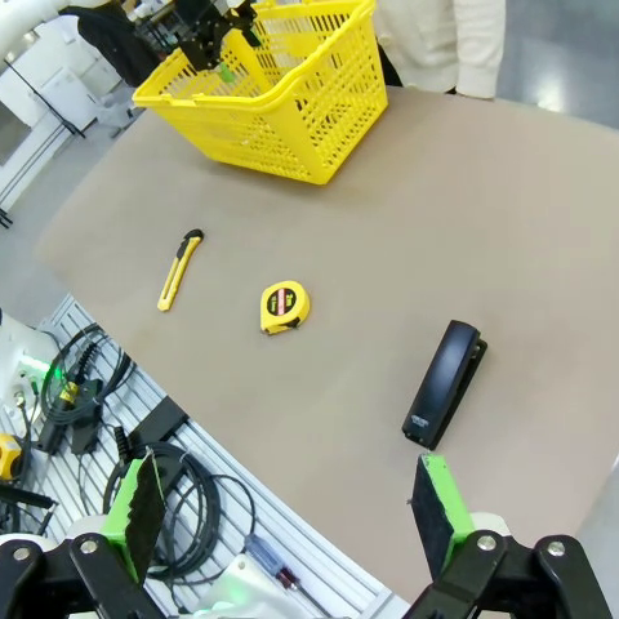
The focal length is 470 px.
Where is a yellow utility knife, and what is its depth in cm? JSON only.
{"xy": [194, 237], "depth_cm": 70.8}
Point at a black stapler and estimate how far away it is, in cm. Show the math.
Position in the image: (454, 364)
Edge pixels: (415, 442), (473, 326)
Apparent span = sqrt((473 - 415)**2 + (442 - 326)**2) = 130 px
True span ~ 11.5 cm
Distance = focal length * true span / apparent span = 470 * 11.5 / 130 = 41.6 cm
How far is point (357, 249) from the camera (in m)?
0.56
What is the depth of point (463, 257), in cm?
48.9
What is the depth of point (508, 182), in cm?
50.2
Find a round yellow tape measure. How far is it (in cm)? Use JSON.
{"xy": [285, 302], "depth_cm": 54.9}
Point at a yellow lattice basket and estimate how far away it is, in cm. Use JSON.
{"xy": [304, 96], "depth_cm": 51.4}
